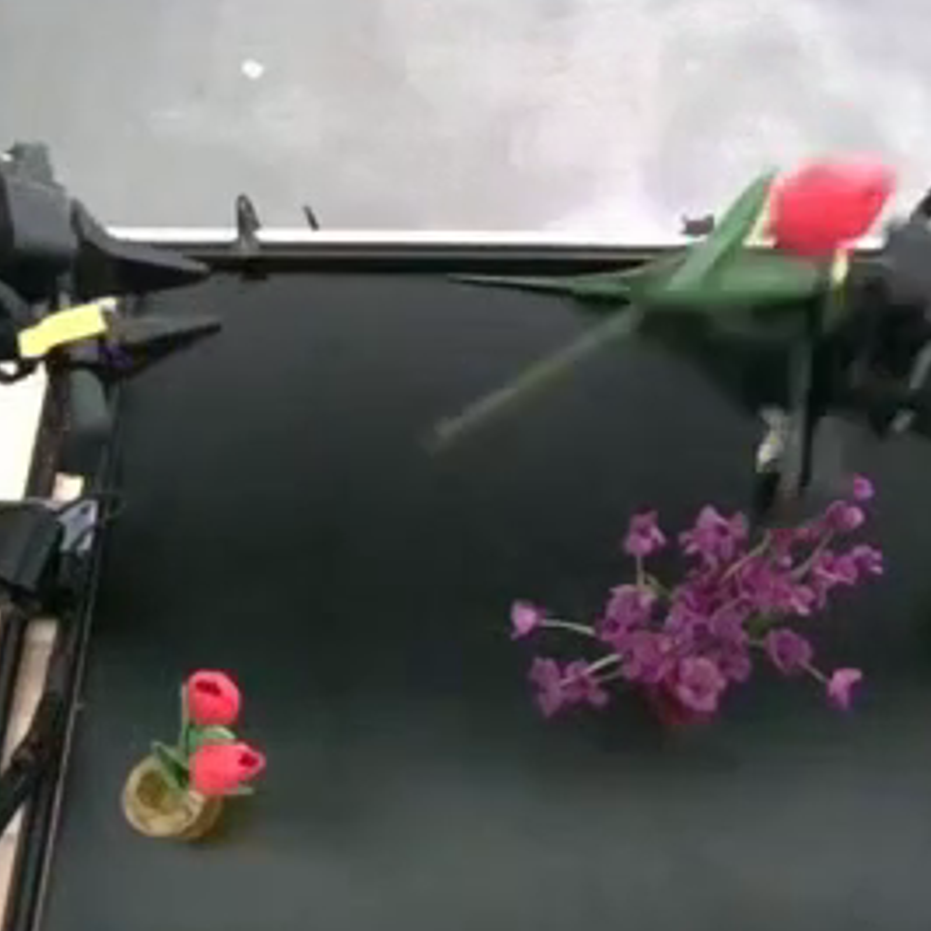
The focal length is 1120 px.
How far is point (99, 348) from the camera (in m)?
0.562
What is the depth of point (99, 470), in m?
0.565
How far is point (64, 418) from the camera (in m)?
0.533
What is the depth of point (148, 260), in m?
0.610
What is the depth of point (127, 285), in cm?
62.5
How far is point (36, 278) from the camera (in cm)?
52.2
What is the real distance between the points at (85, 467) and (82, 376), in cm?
4.8
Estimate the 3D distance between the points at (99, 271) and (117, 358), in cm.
7.7
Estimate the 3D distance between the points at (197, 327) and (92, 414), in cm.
9.4
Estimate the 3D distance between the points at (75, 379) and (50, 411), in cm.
2.4
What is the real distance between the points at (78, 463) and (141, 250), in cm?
13.0
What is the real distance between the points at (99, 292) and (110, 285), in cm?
0.9
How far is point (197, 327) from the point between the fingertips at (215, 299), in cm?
2.9
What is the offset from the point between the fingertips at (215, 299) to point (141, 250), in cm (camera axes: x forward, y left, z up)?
-2.0, 3.5, 2.5
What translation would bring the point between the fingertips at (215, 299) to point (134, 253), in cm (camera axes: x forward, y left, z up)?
-2.3, 3.8, 2.2
